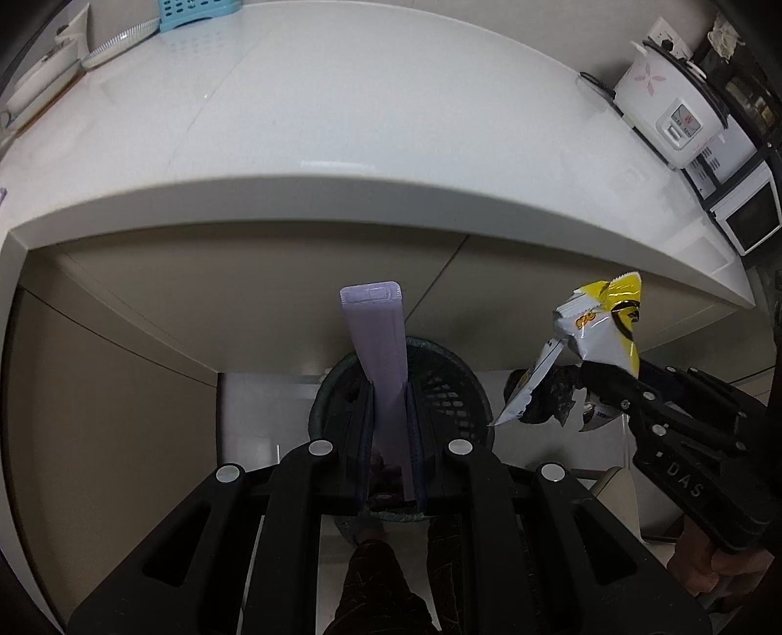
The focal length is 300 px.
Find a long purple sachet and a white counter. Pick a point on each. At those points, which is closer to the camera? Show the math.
Long purple sachet: pixel (376, 332), depth ≈ 13.0 cm
White counter: pixel (341, 107), depth ≈ 15.9 cm
Compare the depths: 13.0 < 15.9
Closer to the camera: long purple sachet
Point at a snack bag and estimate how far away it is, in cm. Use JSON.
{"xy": [596, 332], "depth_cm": 12.8}
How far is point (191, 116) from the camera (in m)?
0.14
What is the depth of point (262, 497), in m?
0.06
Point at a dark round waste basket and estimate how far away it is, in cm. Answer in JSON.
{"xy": [454, 385], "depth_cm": 50.2}
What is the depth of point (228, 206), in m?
0.15
